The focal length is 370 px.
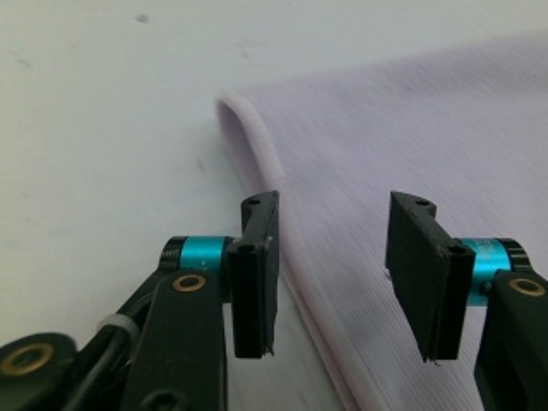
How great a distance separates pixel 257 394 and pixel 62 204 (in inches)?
3.54

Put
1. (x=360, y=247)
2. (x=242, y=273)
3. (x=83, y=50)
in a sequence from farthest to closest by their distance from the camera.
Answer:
1. (x=83, y=50)
2. (x=360, y=247)
3. (x=242, y=273)

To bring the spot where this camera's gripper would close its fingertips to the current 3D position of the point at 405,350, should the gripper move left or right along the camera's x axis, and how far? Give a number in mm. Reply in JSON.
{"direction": "right", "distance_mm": 22}

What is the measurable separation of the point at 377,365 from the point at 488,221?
0.240ft

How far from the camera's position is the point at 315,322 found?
4.46 inches

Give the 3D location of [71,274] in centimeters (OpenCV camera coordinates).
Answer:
(-6.2, 2.1, 11.7)

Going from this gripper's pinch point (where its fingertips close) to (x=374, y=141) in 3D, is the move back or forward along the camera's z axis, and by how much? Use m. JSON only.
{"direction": "forward", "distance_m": 0.044}

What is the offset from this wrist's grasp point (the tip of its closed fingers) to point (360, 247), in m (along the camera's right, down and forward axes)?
(0.013, 0.008, 0.016)

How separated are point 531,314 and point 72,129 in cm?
15.8

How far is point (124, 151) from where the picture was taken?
14.5cm

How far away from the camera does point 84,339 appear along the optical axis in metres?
0.11

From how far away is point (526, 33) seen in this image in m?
0.21

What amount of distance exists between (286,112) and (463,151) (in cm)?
7.9

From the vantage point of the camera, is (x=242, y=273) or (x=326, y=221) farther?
(x=326, y=221)

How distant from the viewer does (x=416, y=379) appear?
0.346 ft

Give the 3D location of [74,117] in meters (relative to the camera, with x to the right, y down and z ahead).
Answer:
(-0.079, -0.035, 0.152)

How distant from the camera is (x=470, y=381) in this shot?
0.09 m

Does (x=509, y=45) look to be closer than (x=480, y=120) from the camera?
No

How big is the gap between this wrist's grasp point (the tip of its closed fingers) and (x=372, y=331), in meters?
0.04

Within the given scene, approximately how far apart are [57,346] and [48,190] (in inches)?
3.60

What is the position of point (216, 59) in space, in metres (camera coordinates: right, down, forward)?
(-0.027, -0.070, 0.179)

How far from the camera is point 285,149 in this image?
0.15 meters

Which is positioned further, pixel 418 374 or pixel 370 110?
pixel 370 110

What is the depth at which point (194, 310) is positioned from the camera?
2.47 inches

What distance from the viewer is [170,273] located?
79 mm

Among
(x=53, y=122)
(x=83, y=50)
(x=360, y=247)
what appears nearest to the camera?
(x=360, y=247)

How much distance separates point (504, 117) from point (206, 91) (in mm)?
141
